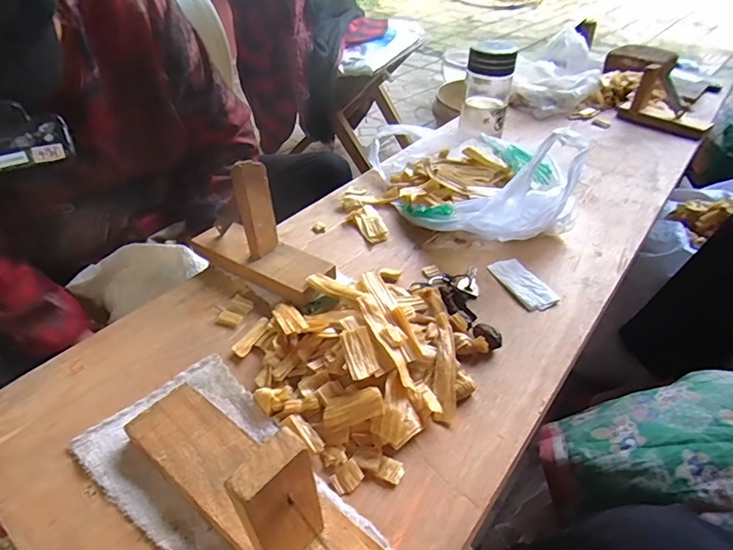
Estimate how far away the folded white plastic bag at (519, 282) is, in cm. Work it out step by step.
Endpoints: (499, 260), (548, 309)
Actual span ≈ 7.8 cm
Apparent span = √((548 - 499)² + (309 - 260)²) = 69 px
Focal length ≈ 480 px
Depth = focal length × actual span / apparent span = 480 × 7.8 / 69 = 54.3 cm
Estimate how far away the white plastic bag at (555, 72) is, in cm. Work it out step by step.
Endpoints: (511, 103), (591, 55)
Actual span ≈ 18.6 cm
Apparent span = √((591 - 511)² + (103 - 55)²) = 93 px
Depth = focal length × actual span / apparent span = 480 × 18.6 / 93 = 96.0 cm
